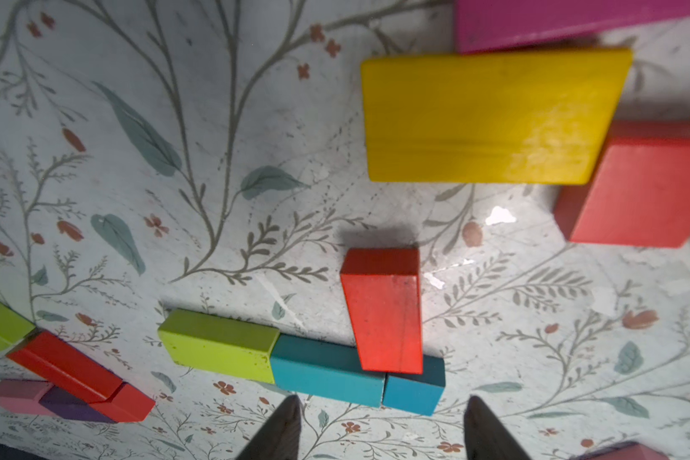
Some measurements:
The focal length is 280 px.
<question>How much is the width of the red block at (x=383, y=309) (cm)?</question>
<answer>3.0 centimeters.</answer>
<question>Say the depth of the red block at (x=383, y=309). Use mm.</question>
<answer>116 millimeters.</answer>
